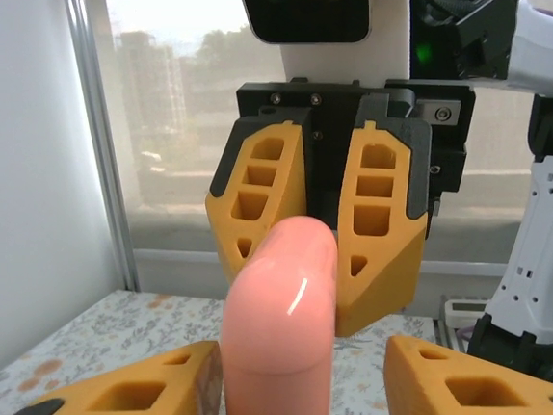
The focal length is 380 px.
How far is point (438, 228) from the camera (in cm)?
78.6
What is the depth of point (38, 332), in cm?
73.2
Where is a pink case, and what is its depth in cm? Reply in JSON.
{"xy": [276, 331], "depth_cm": 6.1}
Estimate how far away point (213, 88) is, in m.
0.79
